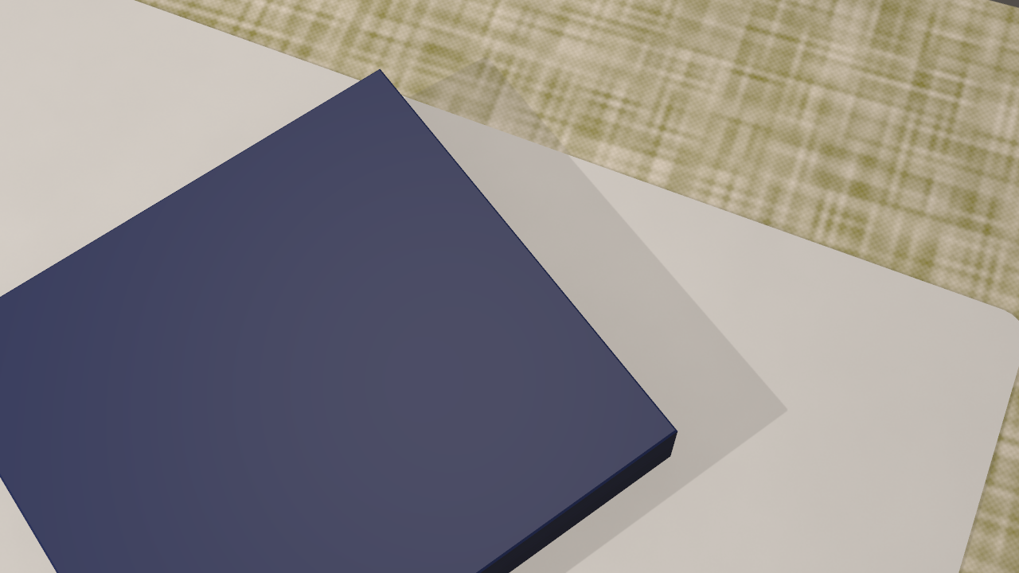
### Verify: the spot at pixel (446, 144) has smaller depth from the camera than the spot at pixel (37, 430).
Nope

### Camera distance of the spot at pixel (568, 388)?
Approx. 21 in

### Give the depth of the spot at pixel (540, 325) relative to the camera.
Approx. 22 in

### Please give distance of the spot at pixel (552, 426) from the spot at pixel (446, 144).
Approx. 6 in

